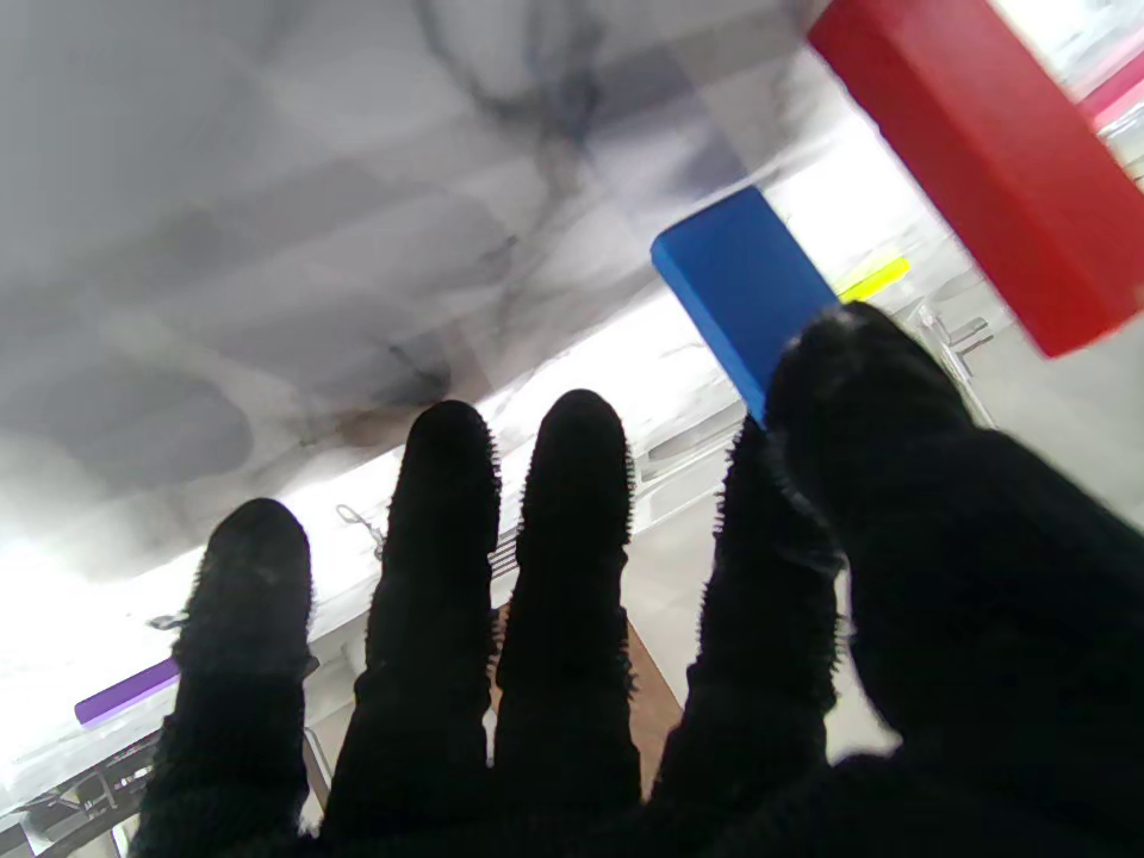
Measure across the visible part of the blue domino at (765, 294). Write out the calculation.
Physical size ≈ 2.2 cm
Opposite edges: (700, 337), (813, 264)
Size in the image = √((813 − 700)² + (337 − 264)²) = 135 px
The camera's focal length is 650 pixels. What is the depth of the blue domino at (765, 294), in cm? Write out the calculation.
Distance = focal length × physical size ÷ size in the image = 650 × 2.2 ÷ 135 = 10.6 cm
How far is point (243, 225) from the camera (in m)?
0.05
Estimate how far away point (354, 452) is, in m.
0.12
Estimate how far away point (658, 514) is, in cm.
71.7
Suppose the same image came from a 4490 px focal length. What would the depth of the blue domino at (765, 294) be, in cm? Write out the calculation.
Distance = focal length × physical size ÷ size in the image = 4490 × 2.2 ÷ 135 = 73.2 cm
